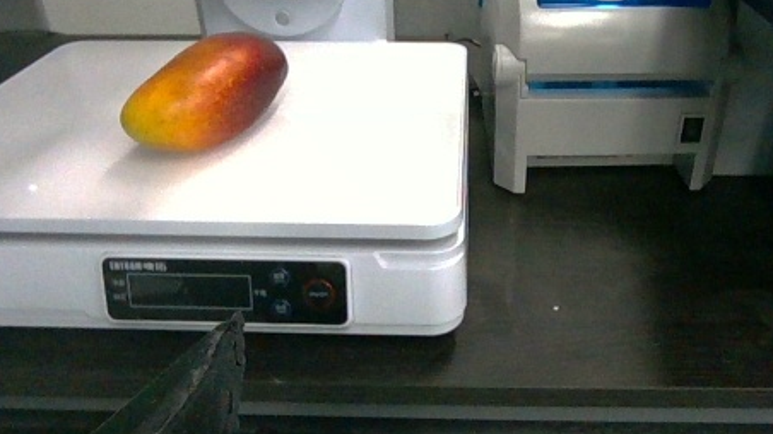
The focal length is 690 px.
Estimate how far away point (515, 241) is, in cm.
49.3
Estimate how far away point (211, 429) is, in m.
0.087
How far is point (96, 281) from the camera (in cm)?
36.7
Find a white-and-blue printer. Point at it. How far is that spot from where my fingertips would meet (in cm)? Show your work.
Where the fingertips would meet: at (513, 340), depth: about 10.1 cm
White-and-blue printer: at (604, 58), depth: about 48.8 cm
Ahead = object depth - fingertip depth = 48.8 - 10.1 = 38.7 cm
Right of the fingertips: about 9.9 cm
Down from the fingertips: about -11.2 cm
Straight-line distance = sqrt(ahead^2 + right^2 + down^2) = sqrt(38.7^2 + 9.9^2 + (-11.2)^2) = 41.5 cm
